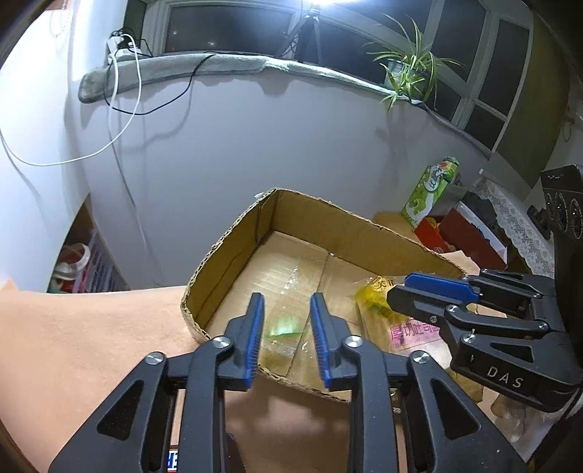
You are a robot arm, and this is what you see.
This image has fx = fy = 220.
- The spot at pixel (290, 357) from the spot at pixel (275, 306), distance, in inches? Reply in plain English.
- Between the spot at pixel (290, 357) and the spot at pixel (275, 306), the distance is 1.9 in.
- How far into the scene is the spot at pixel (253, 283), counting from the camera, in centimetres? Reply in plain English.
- Seen from the camera, the spot at pixel (253, 283) lies at a depth of 21.4 cm.
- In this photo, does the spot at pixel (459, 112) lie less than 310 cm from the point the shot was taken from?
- Yep
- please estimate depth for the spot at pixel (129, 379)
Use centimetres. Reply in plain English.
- The distance from the camera to the spot at pixel (129, 379) is 4.9 cm.
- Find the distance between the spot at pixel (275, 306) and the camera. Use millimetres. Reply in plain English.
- Along the camera's viewing axis, the spot at pixel (275, 306) is 200 mm out.
